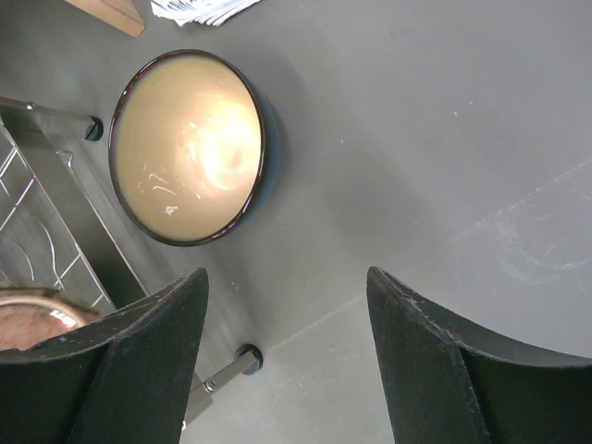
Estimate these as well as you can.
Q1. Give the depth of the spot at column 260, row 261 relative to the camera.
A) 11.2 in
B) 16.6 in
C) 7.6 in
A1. A

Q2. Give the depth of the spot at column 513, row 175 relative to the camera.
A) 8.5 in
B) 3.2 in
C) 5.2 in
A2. A

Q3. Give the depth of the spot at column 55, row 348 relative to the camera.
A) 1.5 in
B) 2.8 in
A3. B

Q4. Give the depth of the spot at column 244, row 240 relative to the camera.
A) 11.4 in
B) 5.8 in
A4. A

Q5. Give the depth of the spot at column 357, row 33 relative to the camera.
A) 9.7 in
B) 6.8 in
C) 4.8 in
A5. A

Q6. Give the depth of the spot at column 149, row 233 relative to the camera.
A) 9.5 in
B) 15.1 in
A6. A

